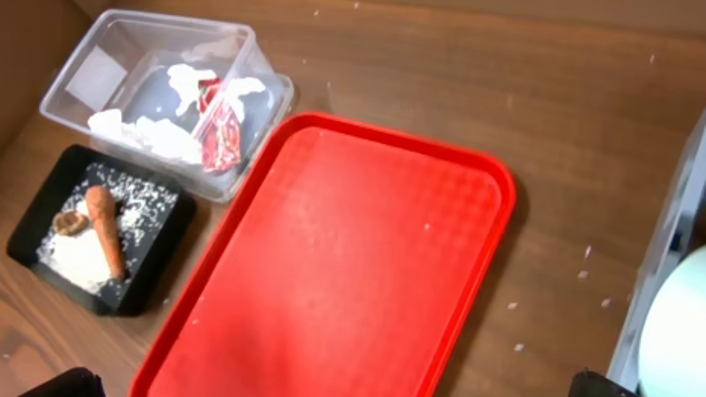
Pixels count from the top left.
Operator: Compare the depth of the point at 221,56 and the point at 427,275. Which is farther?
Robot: That would be the point at 221,56.
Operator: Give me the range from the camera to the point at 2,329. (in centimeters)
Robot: The depth is 65.7 centimeters.
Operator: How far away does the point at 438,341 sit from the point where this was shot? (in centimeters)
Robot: 44.0 centimeters from the camera.
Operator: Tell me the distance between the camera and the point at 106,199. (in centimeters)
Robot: 65.2 centimeters from the camera.
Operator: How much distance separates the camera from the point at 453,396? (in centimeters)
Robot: It's roughly 41.8 centimeters from the lens.
